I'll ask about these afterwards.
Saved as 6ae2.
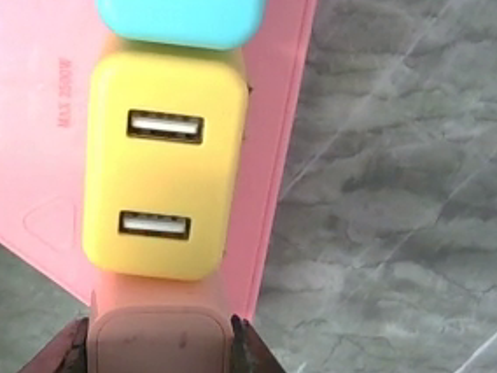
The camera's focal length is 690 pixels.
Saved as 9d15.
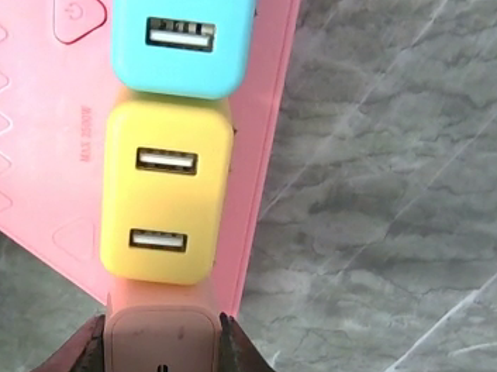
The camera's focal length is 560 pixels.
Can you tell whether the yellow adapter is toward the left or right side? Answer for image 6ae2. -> left
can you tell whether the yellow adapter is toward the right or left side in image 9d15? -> left
